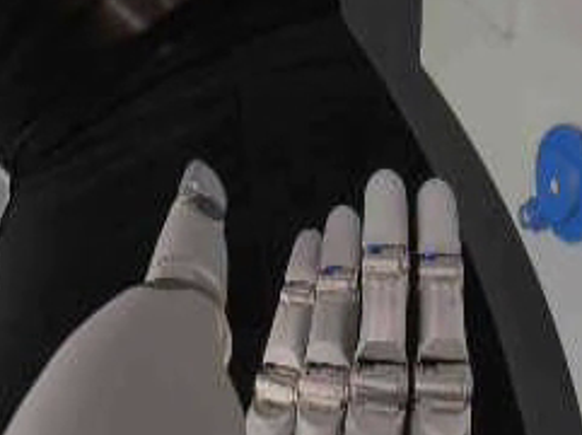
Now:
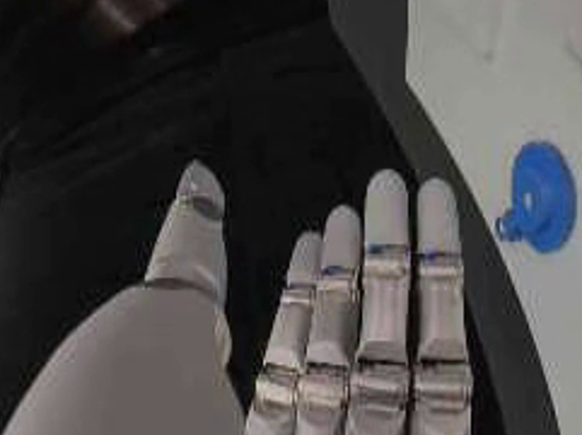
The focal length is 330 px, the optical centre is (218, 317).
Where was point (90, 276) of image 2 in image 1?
[102, 276]
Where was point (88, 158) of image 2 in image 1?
[99, 158]
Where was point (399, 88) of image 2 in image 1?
[413, 75]
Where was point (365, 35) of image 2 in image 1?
[377, 23]
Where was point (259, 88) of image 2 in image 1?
[270, 83]
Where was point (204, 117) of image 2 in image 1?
[214, 114]
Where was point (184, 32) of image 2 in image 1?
[194, 29]
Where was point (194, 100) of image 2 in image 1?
[204, 97]
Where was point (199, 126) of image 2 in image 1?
[210, 123]
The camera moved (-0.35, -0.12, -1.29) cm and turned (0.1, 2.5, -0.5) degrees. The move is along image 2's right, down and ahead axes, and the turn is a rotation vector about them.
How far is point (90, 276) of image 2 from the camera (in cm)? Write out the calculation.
Match in image 1: (102, 276)
Lens distortion: too large to triangulate
Depth ≈ 99.4 cm
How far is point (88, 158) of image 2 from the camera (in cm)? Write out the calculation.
Match in image 1: (99, 158)
Lens distortion: too large to triangulate
Depth ≈ 123.7 cm
